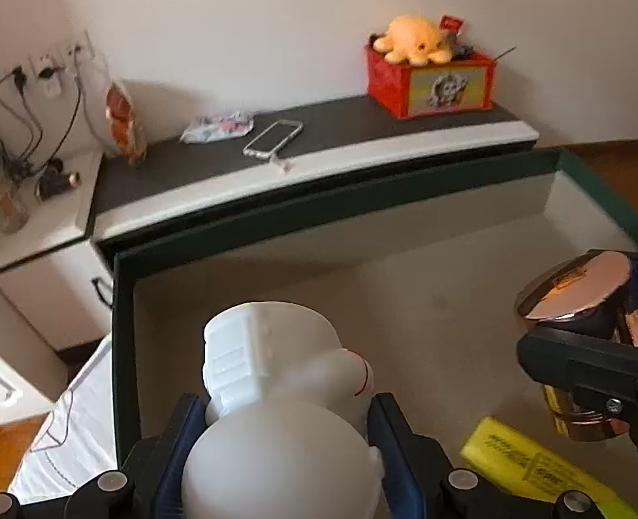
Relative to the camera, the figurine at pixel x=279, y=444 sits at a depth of 7.4 cm.
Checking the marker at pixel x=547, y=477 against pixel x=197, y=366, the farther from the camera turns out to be pixel x=197, y=366.
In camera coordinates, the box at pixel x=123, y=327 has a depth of 15.2 cm.
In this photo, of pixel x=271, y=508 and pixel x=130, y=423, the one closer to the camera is pixel x=271, y=508.
